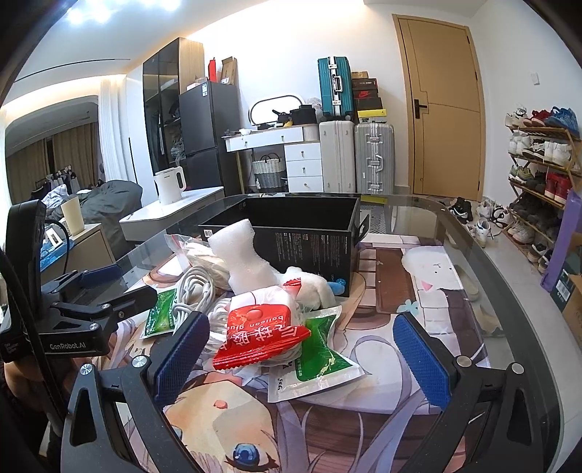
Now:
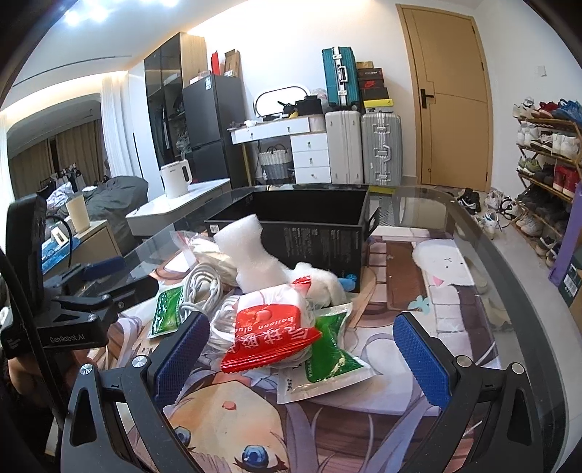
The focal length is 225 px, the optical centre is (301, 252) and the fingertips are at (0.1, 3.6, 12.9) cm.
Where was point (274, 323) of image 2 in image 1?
[265, 321]
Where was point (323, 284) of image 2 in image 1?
[313, 287]
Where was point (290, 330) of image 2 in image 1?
[281, 327]
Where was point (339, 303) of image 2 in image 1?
[328, 306]
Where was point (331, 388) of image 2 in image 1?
[321, 387]
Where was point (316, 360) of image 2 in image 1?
[306, 360]
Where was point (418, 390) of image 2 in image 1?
[409, 390]
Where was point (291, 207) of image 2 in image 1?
[283, 214]
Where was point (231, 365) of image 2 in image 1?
[222, 362]
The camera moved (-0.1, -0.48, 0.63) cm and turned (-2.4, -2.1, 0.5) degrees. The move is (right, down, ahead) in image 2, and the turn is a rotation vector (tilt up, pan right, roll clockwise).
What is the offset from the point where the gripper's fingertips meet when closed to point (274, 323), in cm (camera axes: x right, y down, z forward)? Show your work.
In image 1: (265, 321)
Lens distortion: small
With the camera's turn undone = (265, 321) rotated by (2.4, 2.1, -0.5) degrees = (274, 311)
Parallax in y = 311 - 323 = -12 px
Pixels from centre = 311 - 252 = 59 px
Depth = (focal length * move down - pixels from centre * move ahead) / parallax = (225 * (-0.48) - 59 * 0.63) / (-12) = (-108 - 37.17) / (-12) = -145.17 / (-12) = 12.1 cm
Right of the camera ≈ -1.5 cm
Down from the camera ≈ 4.0 cm
From the fingertips = (right, down, depth) - fingertips = (-1.5, 4.0, 12.1) - (0.1, 3.6, 12.9) = (-1.6, 0.4, -0.8) cm
Between the fingers? yes
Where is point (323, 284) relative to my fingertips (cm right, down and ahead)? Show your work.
In image 1: (313, 287)
Lens distortion: small
With the camera's turn undone = (313, 287) rotated by (2.4, 2.1, -0.5) degrees = (321, 277)
Parallax in y = 277 - 284 = -7 px, too small to triangulate
Estimated depth ≈ 18.2 cm
Right of the camera = (x - centre x) * depth / focal length = (323 - 301) * 18.2 / 225 = 1.8 cm
Down from the camera = (y - centre y) * depth / focal length = (284 - 252) * 18.2 / 225 = 2.6 cm
From the fingertips = (right, down, depth) - fingertips = (1.8, 2.6, 18.2) - (0.1, 3.6, 12.9) = (1.7, -1.0, 5.3) cm
Between the fingers? no
